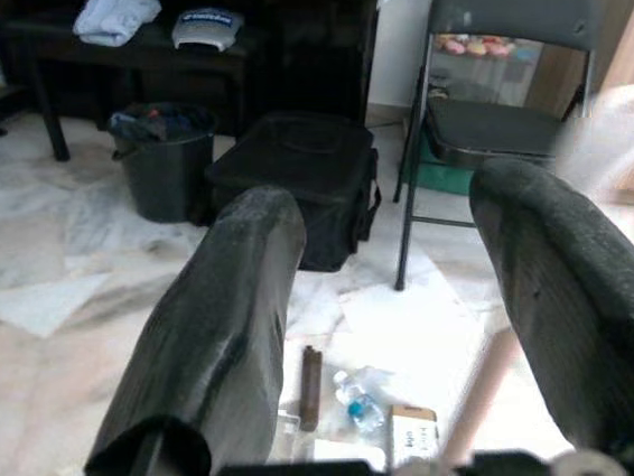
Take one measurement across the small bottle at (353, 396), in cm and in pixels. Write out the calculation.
True size: about 12.4 cm
Endpoints: (337, 372), (376, 428)
Size in the image = sqrt((376 - 337)^2 + (428 - 372)^2) = 68 px
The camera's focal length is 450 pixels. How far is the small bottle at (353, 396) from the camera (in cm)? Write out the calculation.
Distance = focal length * true size / size in the image = 450 * 12.4 / 68 = 82.1 cm
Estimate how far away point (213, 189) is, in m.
1.06
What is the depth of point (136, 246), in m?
1.14
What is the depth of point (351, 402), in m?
0.83
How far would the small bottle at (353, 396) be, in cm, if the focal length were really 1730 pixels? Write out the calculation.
Distance = focal length * true size / size in the image = 1730 * 12.4 / 68 = 315.5 cm
